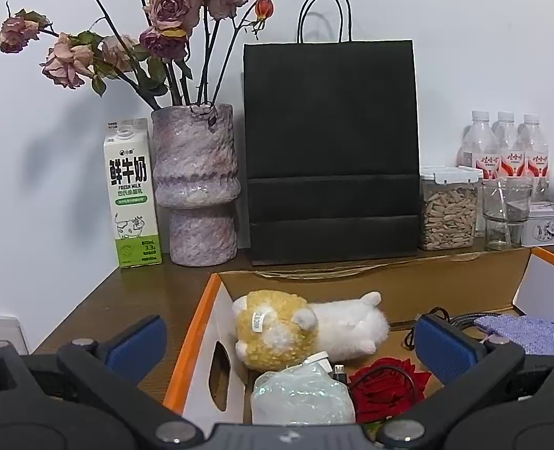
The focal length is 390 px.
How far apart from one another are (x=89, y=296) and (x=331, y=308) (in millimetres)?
357

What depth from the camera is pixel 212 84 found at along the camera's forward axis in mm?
626

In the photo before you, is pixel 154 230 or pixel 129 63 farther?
pixel 154 230

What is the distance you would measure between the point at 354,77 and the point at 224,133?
8.20 inches

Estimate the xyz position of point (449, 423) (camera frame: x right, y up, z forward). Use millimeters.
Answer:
(31, -37, 60)

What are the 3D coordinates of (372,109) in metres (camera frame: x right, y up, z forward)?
(0.138, 0.168, 0.538)

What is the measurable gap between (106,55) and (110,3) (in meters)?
0.178

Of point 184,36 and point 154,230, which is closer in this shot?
point 184,36

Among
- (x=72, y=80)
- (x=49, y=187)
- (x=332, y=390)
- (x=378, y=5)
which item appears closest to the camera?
(x=332, y=390)

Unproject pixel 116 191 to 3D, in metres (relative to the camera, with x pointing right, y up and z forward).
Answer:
(-0.252, 0.053, 0.575)

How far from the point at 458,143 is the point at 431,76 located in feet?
0.438

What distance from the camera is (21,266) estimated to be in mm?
721

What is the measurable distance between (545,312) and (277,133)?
1.373 ft

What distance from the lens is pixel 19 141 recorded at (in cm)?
66.1

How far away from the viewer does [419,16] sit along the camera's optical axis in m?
0.602

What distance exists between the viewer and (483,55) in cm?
61.4

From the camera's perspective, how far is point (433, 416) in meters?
0.062

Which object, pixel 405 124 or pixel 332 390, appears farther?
pixel 405 124

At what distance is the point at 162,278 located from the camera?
0.554 metres

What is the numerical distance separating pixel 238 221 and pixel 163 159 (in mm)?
162

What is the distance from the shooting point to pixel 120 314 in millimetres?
440

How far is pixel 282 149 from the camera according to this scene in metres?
0.556

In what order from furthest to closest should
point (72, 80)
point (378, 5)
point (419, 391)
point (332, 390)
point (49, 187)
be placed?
1. point (49, 187)
2. point (378, 5)
3. point (72, 80)
4. point (419, 391)
5. point (332, 390)
